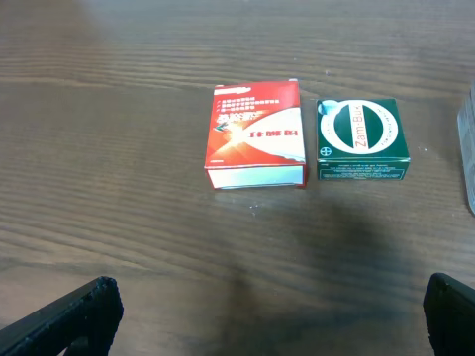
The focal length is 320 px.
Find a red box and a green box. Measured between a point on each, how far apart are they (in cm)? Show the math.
Red box: at (254, 158), depth ~ 22.6 cm
Green box: at (362, 147), depth ~ 22.6 cm
Gap across the image ~ 7.6 cm
Depth gap = 22.6 - 22.6 = 0.0 cm
Straight-line distance = sqrt(gap across the image**2 + depth gap**2) = sqrt(7.6**2 + 0.0**2) = 7.6 cm
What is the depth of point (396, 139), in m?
0.227
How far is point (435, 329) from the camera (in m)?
0.089
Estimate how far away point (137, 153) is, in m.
0.279
